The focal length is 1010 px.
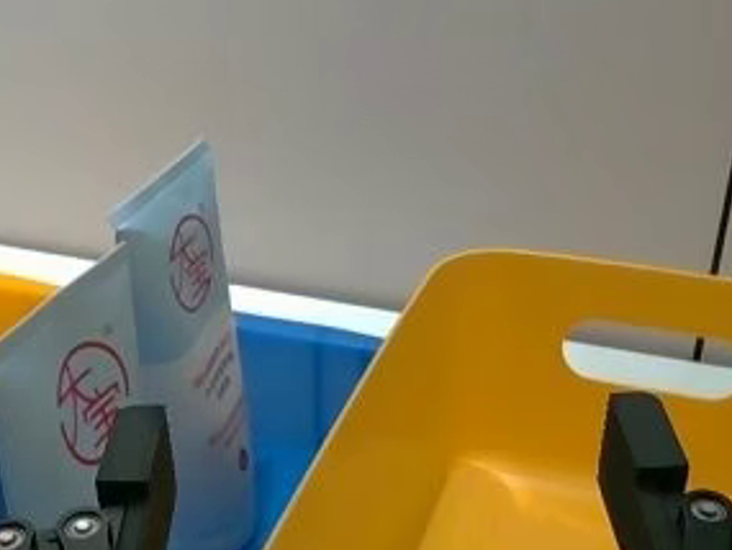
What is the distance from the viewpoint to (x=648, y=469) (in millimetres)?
164

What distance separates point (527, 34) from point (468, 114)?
5.4 cm

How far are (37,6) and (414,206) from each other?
0.25 metres

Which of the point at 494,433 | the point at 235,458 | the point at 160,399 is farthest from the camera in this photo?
the point at 494,433

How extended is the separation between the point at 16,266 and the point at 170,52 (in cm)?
19.7

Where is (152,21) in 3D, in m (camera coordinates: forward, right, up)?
(0.581, -0.122, 0.144)

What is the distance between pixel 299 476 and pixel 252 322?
7.8cm

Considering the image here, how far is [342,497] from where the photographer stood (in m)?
0.33

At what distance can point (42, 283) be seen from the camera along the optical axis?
1.684 feet

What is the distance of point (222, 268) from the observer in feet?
1.34

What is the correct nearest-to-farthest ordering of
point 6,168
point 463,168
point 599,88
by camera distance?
point 599,88 → point 463,168 → point 6,168

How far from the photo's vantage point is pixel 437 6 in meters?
0.52

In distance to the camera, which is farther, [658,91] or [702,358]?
[702,358]

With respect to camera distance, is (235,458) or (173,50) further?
(173,50)

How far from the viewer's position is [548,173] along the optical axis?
55.2 cm

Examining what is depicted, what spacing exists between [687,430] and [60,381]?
277mm

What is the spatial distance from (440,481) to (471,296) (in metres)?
0.09

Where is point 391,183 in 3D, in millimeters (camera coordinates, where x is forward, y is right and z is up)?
(586, 15, 52)

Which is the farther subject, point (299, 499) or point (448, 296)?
point (448, 296)

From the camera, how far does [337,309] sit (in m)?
0.64

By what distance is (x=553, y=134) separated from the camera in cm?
53.9

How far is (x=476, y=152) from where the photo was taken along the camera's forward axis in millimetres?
559

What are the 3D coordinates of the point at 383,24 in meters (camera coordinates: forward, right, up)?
(0.539, 0.009, 0.131)
